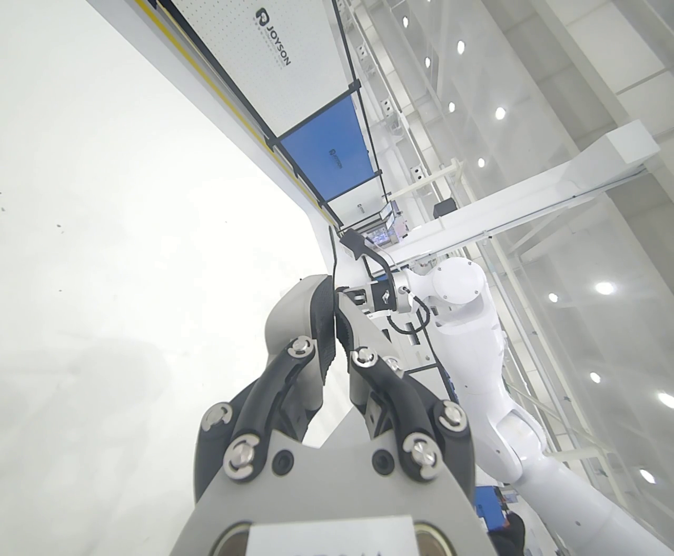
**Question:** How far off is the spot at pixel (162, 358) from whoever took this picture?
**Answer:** 0.21 meters

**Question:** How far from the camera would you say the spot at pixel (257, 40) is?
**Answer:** 1.54 meters

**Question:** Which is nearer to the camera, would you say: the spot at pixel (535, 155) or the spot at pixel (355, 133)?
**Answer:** the spot at pixel (355, 133)

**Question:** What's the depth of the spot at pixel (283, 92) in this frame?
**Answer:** 1.92 meters

